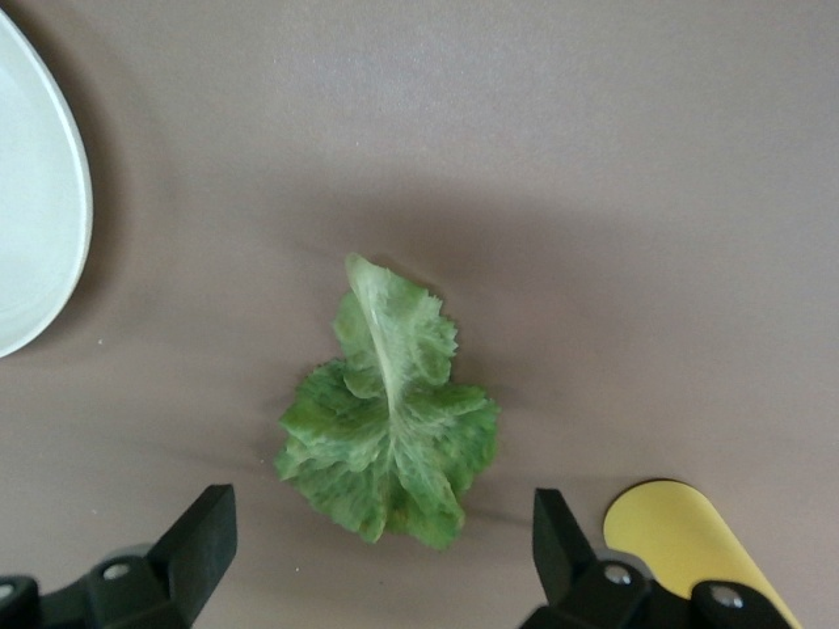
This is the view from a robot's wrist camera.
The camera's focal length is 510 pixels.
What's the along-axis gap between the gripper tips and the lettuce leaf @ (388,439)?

approximately 0.104 meters

